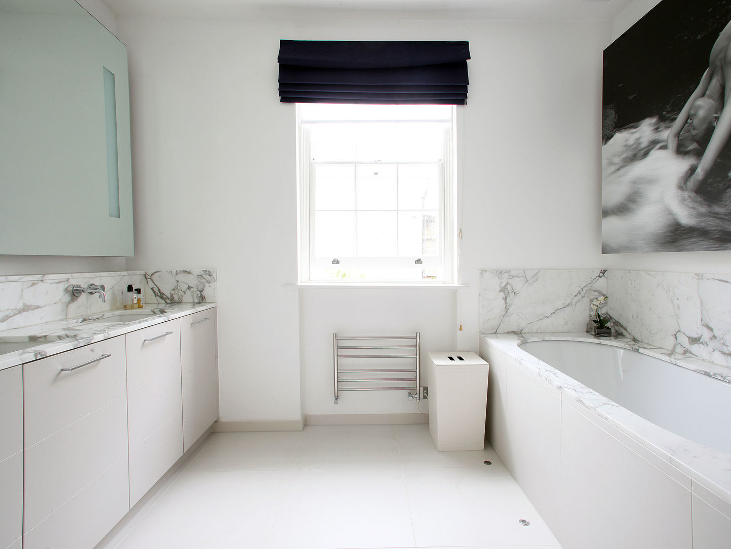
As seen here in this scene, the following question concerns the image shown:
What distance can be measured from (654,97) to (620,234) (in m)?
0.72

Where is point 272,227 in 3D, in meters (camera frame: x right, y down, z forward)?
(-0.60, -0.30, 2.20)

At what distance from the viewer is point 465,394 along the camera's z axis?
1934 millimetres

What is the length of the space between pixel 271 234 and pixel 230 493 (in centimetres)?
142

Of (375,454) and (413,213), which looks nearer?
(375,454)

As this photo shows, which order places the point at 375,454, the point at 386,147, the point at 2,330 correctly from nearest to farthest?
1. the point at 2,330
2. the point at 375,454
3. the point at 386,147

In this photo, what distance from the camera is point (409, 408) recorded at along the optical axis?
226 cm

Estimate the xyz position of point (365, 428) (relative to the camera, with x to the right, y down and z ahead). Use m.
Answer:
(0.00, 1.01, 2.22)

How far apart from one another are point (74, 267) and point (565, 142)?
301 cm

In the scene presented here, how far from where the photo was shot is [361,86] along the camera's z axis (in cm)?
216

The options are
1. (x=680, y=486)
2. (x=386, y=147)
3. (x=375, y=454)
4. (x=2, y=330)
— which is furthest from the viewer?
(x=386, y=147)

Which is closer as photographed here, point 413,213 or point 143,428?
point 143,428

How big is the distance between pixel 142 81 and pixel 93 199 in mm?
896

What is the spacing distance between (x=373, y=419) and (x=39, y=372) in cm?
175

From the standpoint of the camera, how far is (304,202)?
2.32 meters

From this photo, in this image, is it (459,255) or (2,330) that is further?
(459,255)

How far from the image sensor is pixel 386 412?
2267 mm

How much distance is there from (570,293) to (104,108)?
3009 mm

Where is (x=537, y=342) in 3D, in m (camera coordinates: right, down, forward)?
(1.05, 0.42, 2.05)

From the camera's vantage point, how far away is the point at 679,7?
158 centimetres

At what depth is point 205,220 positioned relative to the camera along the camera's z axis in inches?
86.8

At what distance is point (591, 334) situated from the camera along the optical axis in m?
2.16

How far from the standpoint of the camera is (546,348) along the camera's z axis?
2.05 meters
